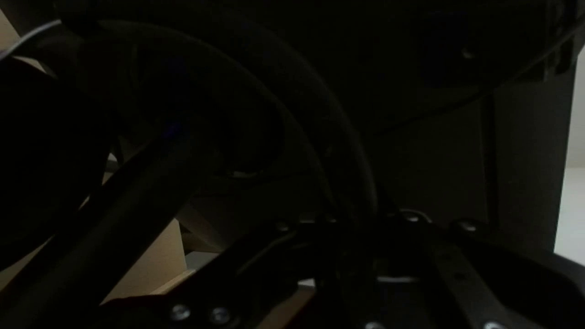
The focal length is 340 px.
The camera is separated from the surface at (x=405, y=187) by 9.6in.
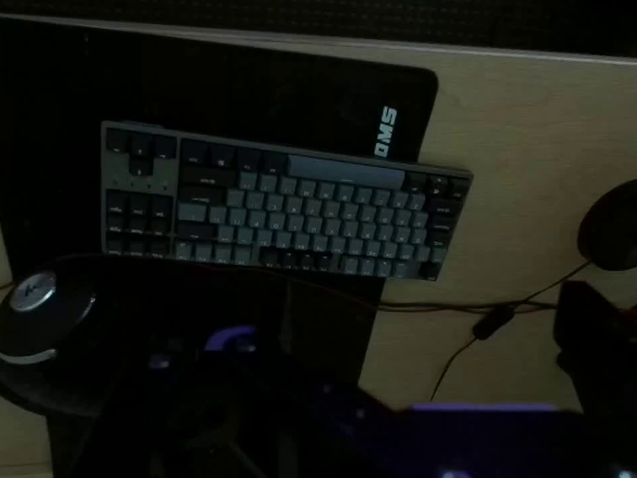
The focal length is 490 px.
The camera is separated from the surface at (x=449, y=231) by 20.8in.
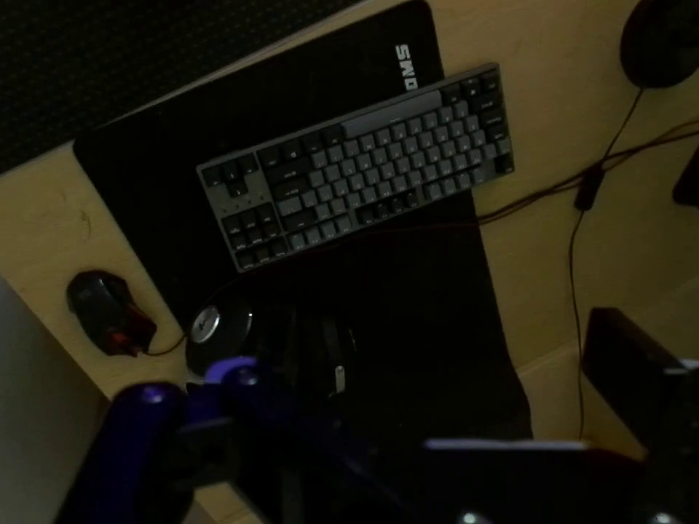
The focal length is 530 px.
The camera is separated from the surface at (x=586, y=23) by 25.1in.
